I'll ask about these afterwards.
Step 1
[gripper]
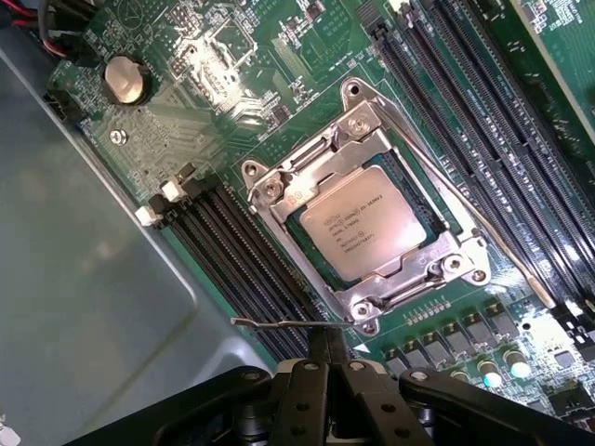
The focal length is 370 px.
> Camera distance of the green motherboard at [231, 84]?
158 mm
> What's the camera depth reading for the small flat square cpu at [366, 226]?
155 mm
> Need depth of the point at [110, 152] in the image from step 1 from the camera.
185 mm
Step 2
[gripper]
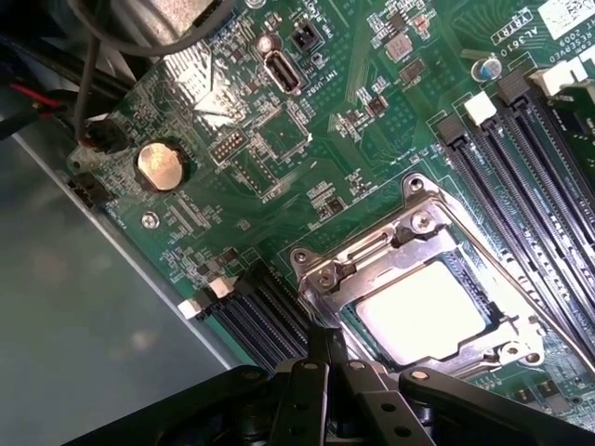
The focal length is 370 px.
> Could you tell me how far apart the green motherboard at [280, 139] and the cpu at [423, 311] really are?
92 mm
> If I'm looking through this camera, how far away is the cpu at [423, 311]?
152 mm
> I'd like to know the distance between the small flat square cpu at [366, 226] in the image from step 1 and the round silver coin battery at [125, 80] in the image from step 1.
126 mm
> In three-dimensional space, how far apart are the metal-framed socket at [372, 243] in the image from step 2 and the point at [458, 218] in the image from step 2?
34 mm
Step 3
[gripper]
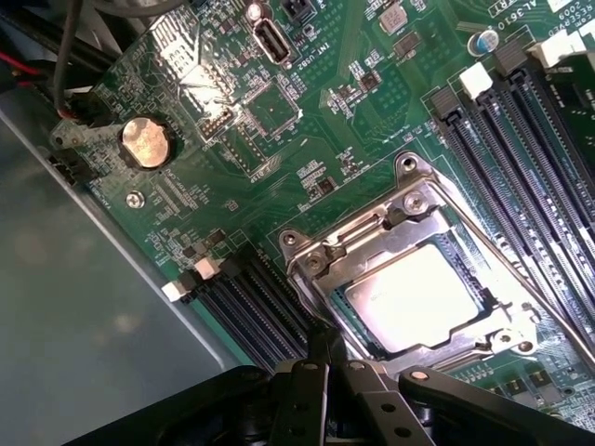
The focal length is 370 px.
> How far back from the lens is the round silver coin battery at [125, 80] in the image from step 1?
164 mm
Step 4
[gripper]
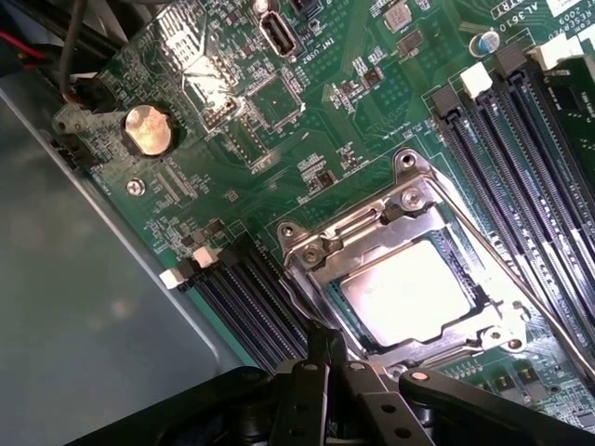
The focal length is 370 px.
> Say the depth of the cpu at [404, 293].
151 mm
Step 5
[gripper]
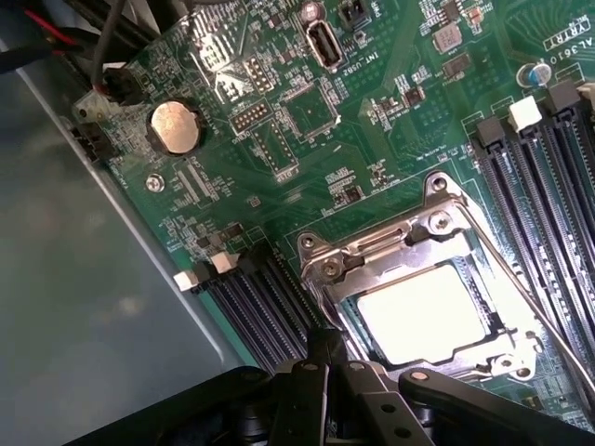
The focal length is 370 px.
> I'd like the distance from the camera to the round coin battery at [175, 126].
142 mm
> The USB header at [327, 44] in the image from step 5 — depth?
113 mm
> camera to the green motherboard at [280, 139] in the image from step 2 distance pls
144 mm
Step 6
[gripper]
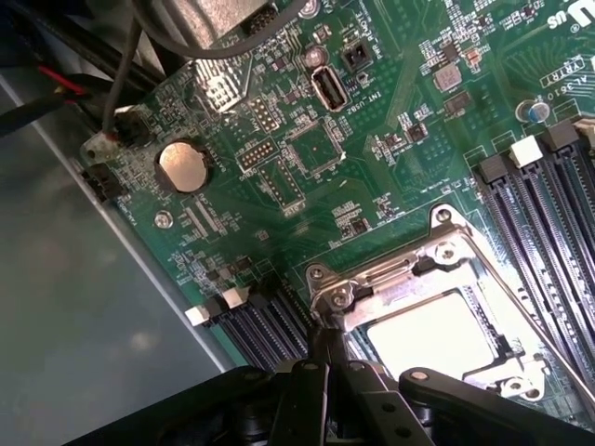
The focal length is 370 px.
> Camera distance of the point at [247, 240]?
158 mm
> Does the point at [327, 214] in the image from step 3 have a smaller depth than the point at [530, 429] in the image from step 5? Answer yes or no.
no
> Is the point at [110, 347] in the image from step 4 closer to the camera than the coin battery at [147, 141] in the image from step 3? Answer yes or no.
no
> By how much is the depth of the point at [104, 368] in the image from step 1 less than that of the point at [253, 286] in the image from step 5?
29 mm
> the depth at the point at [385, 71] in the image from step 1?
141 mm
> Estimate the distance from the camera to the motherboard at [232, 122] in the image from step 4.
145 mm
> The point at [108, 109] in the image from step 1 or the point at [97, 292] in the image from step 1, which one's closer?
the point at [97, 292] in the image from step 1
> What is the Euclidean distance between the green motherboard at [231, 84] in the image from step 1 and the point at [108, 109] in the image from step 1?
67 mm
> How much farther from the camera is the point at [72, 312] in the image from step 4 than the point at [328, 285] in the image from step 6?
31 mm
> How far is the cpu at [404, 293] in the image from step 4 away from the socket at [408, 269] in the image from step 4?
11 mm
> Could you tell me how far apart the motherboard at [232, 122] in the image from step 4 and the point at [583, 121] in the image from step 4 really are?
117 mm
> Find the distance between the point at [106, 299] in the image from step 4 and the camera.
179 mm
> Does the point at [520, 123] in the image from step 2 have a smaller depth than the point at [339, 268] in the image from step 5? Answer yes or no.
yes
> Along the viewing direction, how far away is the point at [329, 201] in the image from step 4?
150 mm
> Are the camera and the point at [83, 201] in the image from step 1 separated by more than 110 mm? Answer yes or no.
yes
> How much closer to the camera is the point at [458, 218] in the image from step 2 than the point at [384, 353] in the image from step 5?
21 mm
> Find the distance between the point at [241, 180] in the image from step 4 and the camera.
154 mm
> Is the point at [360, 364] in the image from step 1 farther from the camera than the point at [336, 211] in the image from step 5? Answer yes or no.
no
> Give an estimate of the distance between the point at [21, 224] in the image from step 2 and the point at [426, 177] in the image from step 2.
181 mm
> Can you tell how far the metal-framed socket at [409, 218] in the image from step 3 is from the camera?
138 mm
